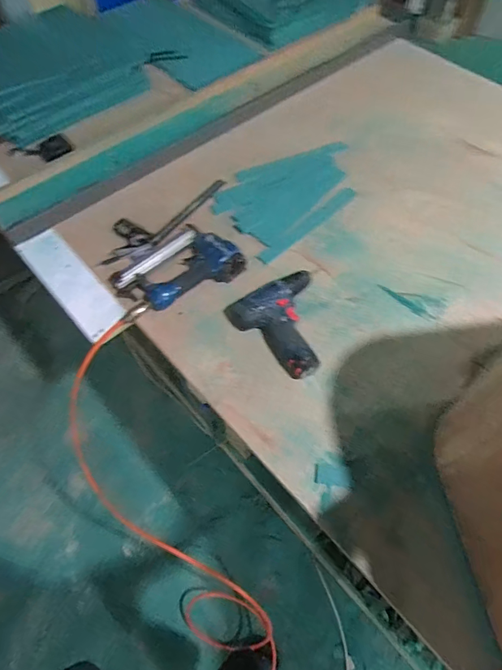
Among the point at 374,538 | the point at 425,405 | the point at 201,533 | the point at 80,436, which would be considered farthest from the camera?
the point at 80,436

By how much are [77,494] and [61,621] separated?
1.168 feet

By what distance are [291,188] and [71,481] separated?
120.9 centimetres

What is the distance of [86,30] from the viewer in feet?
3.81

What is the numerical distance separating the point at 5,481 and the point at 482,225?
1.65m

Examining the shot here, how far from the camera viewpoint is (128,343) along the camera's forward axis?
4.707 ft

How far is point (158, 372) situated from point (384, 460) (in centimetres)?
102.8

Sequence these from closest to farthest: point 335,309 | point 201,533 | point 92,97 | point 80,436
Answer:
1. point 335,309
2. point 92,97
3. point 201,533
4. point 80,436

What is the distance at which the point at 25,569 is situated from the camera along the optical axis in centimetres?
131.4

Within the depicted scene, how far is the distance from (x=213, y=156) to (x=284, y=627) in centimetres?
134.2

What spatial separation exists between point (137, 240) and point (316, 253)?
1.212ft

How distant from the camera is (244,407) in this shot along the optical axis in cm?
70.6

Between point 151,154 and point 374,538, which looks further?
point 151,154

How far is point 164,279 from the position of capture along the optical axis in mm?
833

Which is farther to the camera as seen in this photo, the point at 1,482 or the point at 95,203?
the point at 1,482

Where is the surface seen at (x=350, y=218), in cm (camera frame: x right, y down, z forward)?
(22.5, -26.5, 94.0)

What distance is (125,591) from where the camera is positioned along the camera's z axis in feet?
4.06

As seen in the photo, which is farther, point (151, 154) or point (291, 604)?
point (291, 604)

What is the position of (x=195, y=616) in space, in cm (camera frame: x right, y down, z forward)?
(-16.4, 83.5, 123.1)

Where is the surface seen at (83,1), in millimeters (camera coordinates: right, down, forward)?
(-690, -1373, 1707)

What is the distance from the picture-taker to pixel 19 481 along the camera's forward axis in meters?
1.45

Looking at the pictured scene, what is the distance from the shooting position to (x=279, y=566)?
1311mm

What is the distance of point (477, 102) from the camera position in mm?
1094
